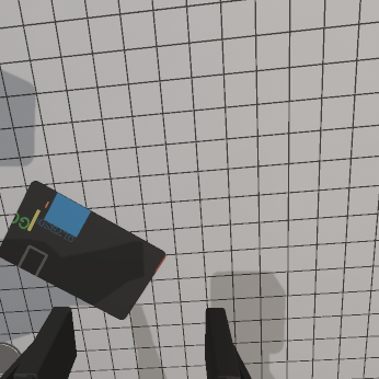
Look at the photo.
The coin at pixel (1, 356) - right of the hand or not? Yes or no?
No

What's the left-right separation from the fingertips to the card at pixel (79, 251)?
43 mm to the left

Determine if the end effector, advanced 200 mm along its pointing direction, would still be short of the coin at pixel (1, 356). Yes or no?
No

